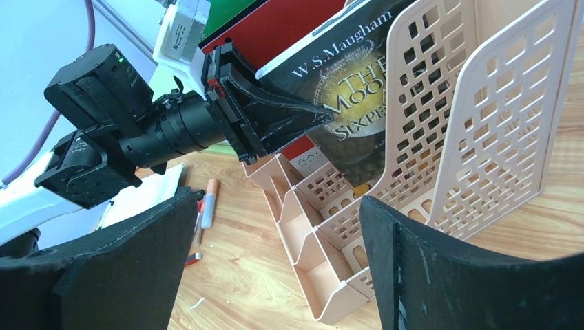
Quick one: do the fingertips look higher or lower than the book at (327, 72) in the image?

lower

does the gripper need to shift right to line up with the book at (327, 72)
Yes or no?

yes

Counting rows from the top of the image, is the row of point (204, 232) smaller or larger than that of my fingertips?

larger

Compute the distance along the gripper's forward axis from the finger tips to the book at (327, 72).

0.157 m

